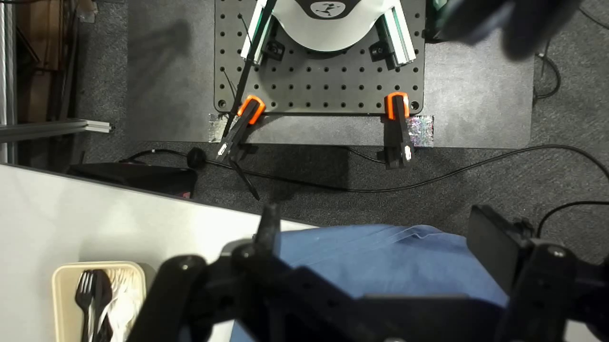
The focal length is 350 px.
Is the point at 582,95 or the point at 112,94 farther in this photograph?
the point at 112,94

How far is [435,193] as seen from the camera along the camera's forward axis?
4.355 feet

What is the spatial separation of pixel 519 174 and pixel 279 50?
112.2 cm

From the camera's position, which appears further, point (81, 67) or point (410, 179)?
point (81, 67)

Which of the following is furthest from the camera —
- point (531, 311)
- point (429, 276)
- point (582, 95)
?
point (582, 95)

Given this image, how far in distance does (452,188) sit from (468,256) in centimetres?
80.5

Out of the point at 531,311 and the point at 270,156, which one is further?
the point at 270,156

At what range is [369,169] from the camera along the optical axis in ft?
4.436

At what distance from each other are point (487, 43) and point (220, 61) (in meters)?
0.427

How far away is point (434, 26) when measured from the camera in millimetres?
546

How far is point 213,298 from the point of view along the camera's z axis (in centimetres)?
11.2

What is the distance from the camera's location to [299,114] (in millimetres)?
588

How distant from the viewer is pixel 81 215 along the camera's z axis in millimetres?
623

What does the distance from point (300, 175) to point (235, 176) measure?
266mm

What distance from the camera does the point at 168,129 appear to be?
597mm

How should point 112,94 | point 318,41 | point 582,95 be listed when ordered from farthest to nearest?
point 112,94 > point 582,95 > point 318,41

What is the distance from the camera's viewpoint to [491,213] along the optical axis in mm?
143

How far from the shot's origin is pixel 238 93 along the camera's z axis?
567 mm

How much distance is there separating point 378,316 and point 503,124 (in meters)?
0.578

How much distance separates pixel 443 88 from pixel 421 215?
864 mm

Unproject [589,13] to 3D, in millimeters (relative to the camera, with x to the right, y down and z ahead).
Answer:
(1006, -562, 1240)

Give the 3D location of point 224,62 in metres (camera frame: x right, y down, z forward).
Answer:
(-0.133, -0.178, 0.569)

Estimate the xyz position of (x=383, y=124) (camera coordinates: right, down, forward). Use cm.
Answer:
(12.7, -7.8, 57.1)
